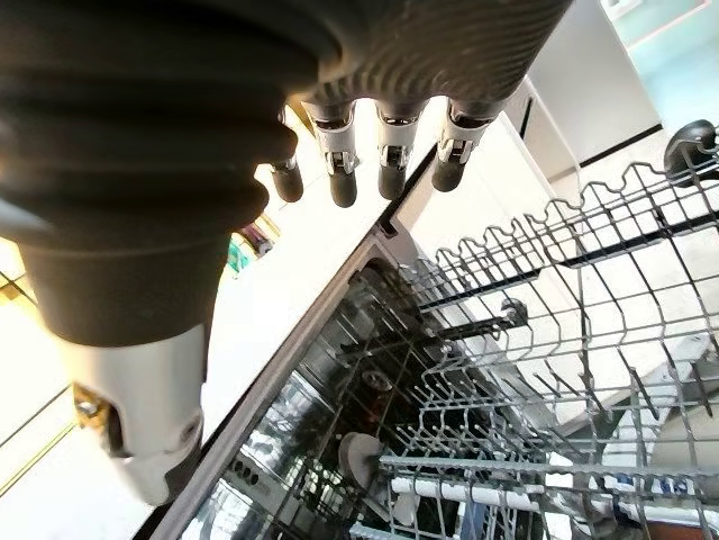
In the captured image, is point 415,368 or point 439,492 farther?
point 415,368

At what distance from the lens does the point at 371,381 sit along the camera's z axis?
538mm

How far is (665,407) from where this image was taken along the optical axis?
0.320 metres

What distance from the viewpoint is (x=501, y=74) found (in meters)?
0.082

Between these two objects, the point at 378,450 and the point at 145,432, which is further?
the point at 378,450

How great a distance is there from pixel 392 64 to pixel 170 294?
65mm

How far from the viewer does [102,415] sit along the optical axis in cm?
6.8

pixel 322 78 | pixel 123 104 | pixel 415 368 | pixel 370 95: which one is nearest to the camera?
pixel 123 104

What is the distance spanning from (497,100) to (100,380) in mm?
112

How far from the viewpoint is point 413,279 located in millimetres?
599

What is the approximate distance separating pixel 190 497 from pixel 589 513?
0.320 m

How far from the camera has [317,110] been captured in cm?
12.9

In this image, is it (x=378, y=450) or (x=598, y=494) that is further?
(x=378, y=450)

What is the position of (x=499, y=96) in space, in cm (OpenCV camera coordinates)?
(4.0, -5.0, 9.1)

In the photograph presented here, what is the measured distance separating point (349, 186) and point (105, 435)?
0.485ft

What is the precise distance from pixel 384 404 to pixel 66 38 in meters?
0.541

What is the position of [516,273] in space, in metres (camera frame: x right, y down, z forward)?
(0.240, -0.022, 0.490)

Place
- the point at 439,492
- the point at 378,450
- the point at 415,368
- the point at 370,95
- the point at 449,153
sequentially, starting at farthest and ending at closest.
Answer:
the point at 415,368 > the point at 378,450 > the point at 439,492 > the point at 449,153 > the point at 370,95

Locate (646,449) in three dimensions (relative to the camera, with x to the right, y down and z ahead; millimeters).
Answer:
(272, 142, 316)

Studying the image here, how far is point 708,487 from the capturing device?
245 mm

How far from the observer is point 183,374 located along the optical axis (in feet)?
0.234

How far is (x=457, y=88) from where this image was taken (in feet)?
0.279
